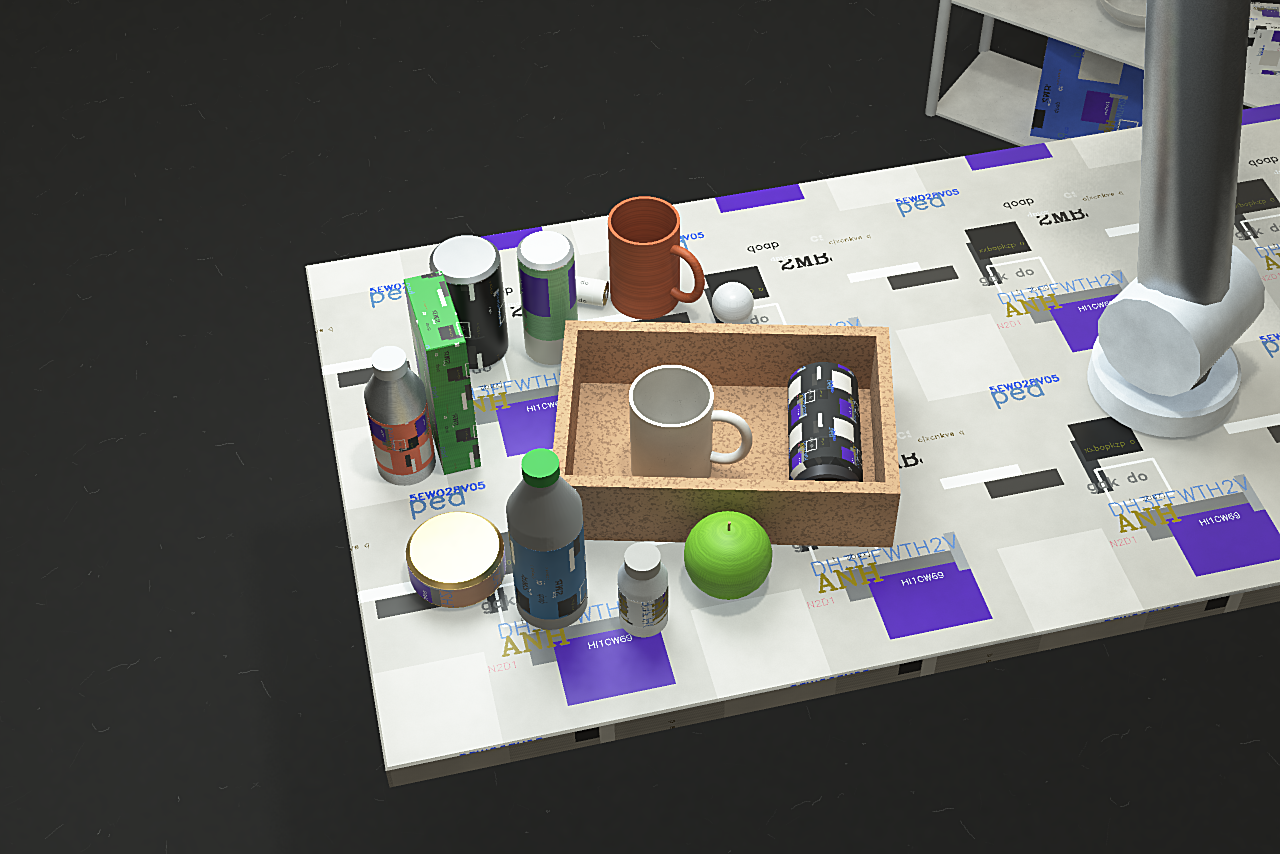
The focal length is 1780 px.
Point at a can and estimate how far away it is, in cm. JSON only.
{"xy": [456, 559], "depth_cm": 153.0}
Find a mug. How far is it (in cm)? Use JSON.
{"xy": [651, 264], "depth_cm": 171.4}
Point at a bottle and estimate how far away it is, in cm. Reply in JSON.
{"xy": [399, 419], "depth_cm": 156.4}
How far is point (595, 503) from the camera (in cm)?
154.7
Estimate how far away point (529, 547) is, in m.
1.441
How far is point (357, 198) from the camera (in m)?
2.832
